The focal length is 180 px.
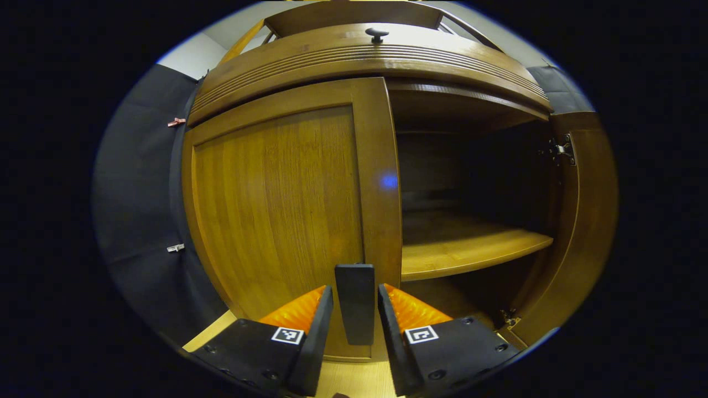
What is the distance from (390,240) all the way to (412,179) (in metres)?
0.393

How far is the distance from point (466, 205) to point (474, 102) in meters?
0.403

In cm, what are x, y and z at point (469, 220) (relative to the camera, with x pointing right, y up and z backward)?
(25.8, -4.7, -32.7)

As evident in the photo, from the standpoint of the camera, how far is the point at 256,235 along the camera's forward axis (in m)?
0.169

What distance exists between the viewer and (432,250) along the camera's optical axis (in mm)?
221

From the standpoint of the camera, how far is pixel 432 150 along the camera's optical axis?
1.581ft

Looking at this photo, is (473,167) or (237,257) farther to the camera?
(473,167)

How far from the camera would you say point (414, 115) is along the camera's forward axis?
26.2 cm

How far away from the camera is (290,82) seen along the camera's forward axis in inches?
5.37

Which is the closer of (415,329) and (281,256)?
(415,329)

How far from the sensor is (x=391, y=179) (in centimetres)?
14.4

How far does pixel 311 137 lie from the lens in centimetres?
14.7

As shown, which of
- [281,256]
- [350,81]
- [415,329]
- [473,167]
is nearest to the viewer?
[415,329]

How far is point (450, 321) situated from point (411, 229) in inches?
10.67

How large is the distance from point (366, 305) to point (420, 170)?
1.520 ft

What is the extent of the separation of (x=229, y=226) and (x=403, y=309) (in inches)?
7.89

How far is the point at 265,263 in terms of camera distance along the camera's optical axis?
0.173 metres

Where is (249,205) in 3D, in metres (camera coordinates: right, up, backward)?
(-0.109, -0.004, -0.164)

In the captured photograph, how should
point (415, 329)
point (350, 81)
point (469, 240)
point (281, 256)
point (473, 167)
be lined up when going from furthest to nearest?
point (473, 167)
point (469, 240)
point (281, 256)
point (350, 81)
point (415, 329)

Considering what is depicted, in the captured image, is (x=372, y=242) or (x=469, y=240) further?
(x=469, y=240)

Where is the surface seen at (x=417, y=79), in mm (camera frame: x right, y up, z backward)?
(69, 149, -136)

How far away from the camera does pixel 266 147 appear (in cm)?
15.3

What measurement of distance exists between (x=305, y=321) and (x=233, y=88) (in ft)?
0.939
